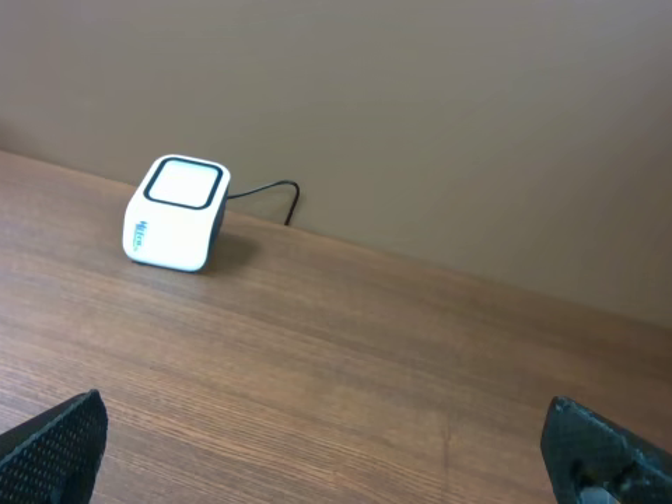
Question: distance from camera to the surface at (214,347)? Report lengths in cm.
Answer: 38.0 centimetres

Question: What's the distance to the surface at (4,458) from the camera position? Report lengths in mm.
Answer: 65 millimetres

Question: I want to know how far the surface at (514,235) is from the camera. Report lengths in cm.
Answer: 59.0 centimetres

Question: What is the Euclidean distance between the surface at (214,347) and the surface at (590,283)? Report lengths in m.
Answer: 0.490 metres

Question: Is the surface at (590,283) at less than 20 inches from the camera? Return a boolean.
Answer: false

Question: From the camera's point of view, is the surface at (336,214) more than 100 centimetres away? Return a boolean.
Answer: false

